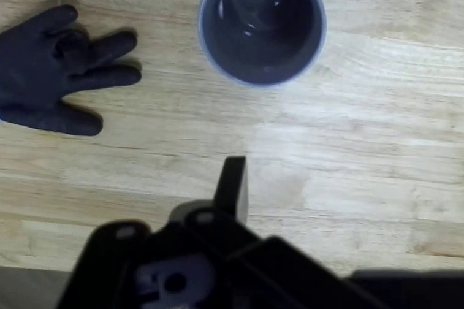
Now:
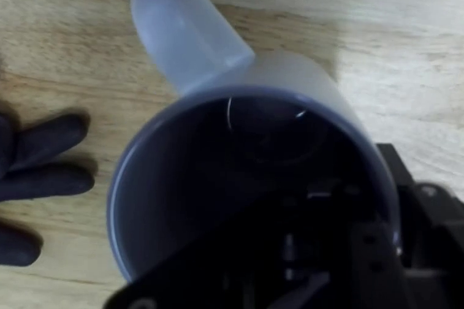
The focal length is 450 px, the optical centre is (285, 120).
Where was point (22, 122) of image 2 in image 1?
[91, 37]
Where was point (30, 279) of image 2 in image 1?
[93, 148]
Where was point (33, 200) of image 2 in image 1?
[97, 91]
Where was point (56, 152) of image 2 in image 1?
[116, 57]
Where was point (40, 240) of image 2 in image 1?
[101, 119]
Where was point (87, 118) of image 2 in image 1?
[136, 34]
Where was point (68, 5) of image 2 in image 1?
out of view
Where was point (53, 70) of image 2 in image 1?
[112, 1]
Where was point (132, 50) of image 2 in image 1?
out of view
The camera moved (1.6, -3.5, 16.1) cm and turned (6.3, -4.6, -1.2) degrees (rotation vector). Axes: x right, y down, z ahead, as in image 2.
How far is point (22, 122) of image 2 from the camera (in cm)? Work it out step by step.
Match in image 1: (91, 37)
Lens distortion: small
Corrected for the turn = (91, 37) rotated by (-6.3, 4.6, 1.2) degrees = (136, 86)
Shift in x = 136 - 22 = 114 px
Pixels from centre = 136 - 285 = -149 px
Depth = (focal length * move right - pixels from centre * move ahead) / shift = (450 * 1.6 - (-149) * 16.1) / 114 = (720 - (-2398.9)) / 114 = 3118.9 / 114 = 27.4 cm
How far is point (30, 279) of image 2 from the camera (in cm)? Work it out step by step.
Match in image 1: (93, 148)
Lens distortion: small
Corrected for the turn = (93, 148) rotated by (-6.3, 4.6, 1.2) degrees = (131, 193)
Shift in x = 131 - 30 = 101 px
Pixels from centre = 131 - 285 = -154 px
Depth = (focal length * move right - pixels from centre * move ahead) / shift = (450 * 1.6 - (-154) * 16.1) / 101 = (720 - (-2479.4)) / 101 = 3199.4 / 101 = 31.7 cm
